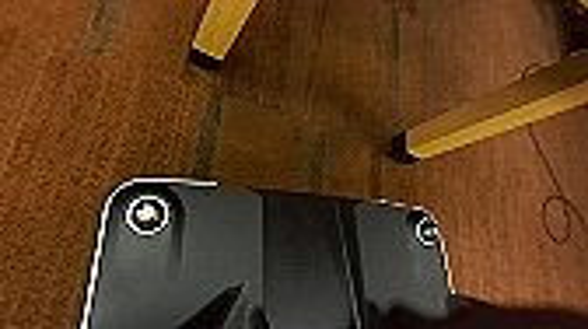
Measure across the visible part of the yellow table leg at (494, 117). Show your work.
Real size ~ 9.2 cm
Edge pixels: (486, 97), (500, 129)
Size in the image = sqrt((500 - 486)**2 + (129 - 97)**2) = 35 px
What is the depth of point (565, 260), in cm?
147.6
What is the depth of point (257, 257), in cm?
49.0
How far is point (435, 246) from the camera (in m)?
0.67
